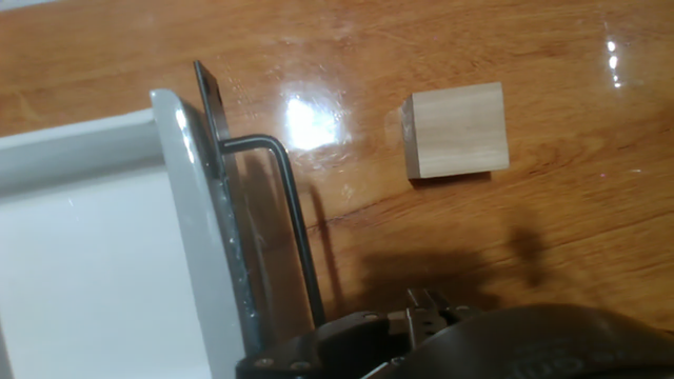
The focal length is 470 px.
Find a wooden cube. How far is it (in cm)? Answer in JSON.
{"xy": [455, 116], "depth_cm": 31.9}
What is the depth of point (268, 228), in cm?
37.3
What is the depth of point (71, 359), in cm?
26.4
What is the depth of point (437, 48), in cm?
37.6
